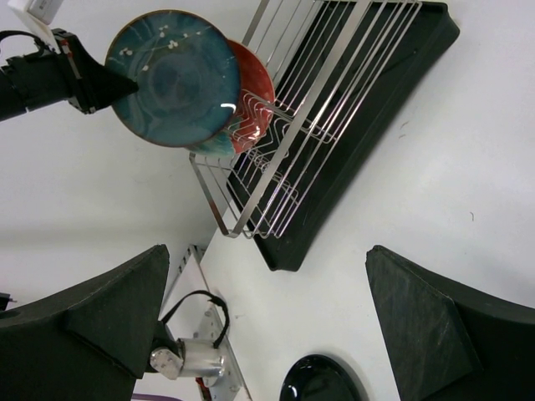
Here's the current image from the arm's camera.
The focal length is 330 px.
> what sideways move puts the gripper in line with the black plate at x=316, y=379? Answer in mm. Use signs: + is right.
+58
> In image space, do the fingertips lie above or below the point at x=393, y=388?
above
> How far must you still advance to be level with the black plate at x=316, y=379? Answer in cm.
2.4
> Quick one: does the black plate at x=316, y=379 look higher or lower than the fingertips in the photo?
lower
